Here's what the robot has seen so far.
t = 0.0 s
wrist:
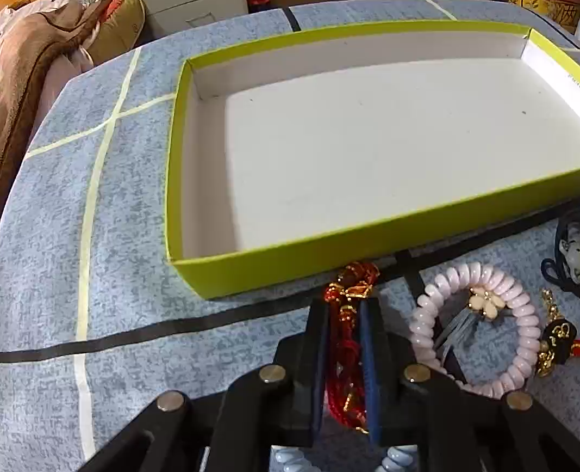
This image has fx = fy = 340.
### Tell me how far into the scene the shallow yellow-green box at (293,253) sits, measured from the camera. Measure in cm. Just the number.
11.5

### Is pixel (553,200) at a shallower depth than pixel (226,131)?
yes

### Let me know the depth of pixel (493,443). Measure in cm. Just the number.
5.7

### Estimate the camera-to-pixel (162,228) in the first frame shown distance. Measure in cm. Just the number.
16.1

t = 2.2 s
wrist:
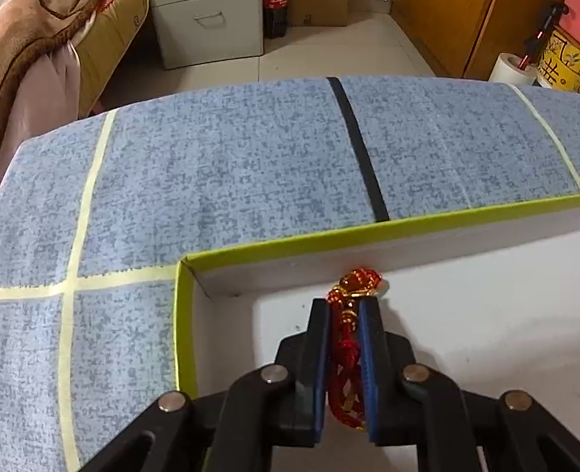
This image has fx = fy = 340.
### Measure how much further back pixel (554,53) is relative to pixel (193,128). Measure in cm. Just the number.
44.7

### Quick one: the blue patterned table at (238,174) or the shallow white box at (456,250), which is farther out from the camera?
blue patterned table

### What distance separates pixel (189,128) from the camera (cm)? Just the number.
18.6

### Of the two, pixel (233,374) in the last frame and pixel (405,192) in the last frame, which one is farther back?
pixel (405,192) in the last frame

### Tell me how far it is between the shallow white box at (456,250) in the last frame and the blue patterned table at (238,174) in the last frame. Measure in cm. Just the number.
11.2

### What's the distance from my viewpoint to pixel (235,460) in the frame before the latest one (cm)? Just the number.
5.4

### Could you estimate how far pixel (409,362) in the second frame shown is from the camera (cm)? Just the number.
8.1

